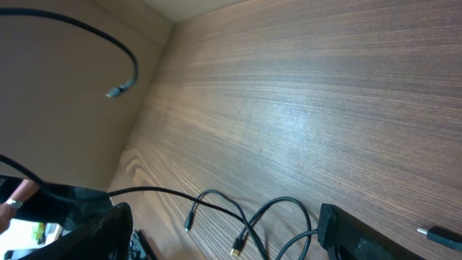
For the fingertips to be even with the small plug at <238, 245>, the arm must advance 0.223 meters.
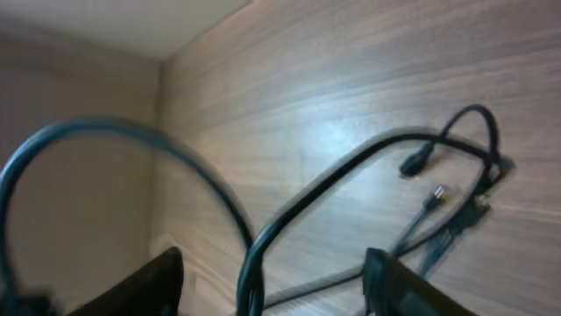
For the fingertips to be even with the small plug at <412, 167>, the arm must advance 0.224 meters.
